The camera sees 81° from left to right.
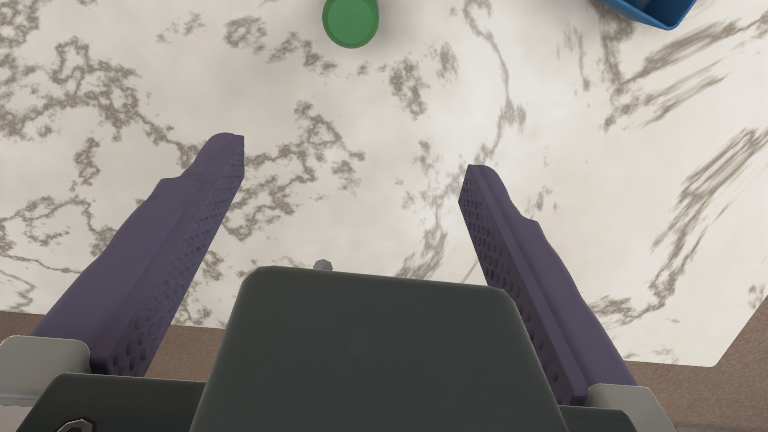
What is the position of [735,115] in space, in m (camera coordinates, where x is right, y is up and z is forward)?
(0.352, 0.101, 0.450)

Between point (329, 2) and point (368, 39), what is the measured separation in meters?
0.039

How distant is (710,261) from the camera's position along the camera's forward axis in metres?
0.545

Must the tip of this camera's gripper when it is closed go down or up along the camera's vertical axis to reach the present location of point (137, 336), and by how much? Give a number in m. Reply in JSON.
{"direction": "down", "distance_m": 0.040}

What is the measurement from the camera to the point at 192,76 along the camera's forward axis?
422 mm

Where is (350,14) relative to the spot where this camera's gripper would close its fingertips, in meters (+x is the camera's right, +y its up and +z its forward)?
(-0.015, 0.136, 0.174)

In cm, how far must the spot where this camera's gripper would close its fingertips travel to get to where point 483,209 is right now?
5.0

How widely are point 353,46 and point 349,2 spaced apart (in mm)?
32

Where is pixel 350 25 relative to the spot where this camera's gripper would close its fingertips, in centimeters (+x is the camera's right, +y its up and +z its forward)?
(-1.6, 12.9, 17.8)

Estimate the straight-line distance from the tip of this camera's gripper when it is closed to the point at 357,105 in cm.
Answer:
28.7

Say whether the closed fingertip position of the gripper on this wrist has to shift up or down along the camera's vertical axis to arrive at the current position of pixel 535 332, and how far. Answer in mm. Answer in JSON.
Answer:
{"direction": "down", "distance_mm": 43}

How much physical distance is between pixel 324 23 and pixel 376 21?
4.0cm

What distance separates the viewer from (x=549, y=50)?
1.362ft

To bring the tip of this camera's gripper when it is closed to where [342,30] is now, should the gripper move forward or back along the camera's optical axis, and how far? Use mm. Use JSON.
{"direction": "forward", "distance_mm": 180}

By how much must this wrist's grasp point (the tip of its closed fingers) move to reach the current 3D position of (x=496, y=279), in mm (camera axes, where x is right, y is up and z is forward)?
(41, -35, -43)

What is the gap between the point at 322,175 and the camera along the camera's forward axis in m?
0.478

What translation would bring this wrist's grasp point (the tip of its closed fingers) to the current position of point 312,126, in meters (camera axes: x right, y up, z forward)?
(-0.061, 0.072, 0.282)

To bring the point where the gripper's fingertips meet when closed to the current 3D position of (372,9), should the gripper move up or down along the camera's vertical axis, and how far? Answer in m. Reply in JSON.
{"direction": "up", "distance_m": 0.140}

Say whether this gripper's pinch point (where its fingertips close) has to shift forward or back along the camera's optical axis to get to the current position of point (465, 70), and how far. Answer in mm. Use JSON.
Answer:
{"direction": "forward", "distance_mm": 256}

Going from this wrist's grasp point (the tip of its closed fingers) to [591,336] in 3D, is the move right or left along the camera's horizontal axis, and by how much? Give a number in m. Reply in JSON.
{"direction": "right", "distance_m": 0.054}
